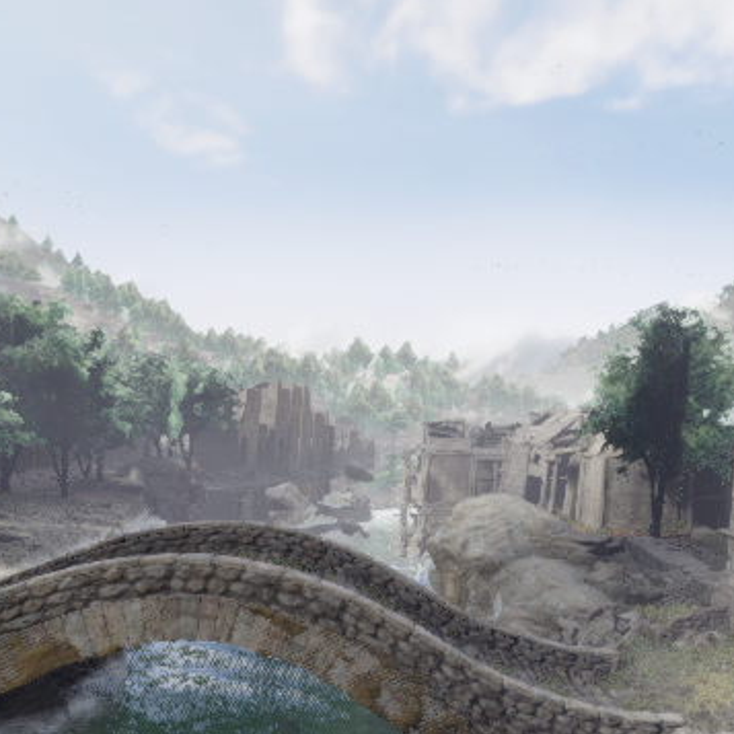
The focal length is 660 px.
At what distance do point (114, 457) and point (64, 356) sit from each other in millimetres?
40890

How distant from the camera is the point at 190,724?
16.5 metres

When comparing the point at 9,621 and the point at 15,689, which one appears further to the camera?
the point at 15,689

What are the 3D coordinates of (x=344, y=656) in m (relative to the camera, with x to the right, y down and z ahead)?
(-0.42, 5.91, 12.94)

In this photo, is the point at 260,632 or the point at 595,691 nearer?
the point at 260,632

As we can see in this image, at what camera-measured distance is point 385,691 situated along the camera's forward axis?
42.3ft

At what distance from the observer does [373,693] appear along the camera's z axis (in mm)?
12882

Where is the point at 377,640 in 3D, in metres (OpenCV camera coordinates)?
(0.24, 5.62, 13.01)

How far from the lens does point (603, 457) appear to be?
4206 cm

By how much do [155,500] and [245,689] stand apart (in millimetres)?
37197

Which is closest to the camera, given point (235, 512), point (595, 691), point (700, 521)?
point (595, 691)

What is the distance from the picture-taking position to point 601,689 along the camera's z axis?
15.7 meters

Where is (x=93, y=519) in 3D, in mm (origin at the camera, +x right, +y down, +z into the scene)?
(-15862, 9214, 40019)

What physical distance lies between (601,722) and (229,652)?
44.0 ft

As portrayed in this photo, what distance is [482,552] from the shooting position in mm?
29138

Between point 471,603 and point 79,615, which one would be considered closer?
point 79,615

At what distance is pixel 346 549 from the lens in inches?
660

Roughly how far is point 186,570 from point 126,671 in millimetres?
7753

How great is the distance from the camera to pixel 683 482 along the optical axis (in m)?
41.2

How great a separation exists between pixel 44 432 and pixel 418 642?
36.8 metres

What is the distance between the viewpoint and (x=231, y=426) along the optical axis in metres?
81.0

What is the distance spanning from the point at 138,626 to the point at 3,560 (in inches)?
737

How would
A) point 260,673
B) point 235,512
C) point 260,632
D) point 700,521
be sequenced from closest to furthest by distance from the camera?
point 260,632, point 260,673, point 700,521, point 235,512
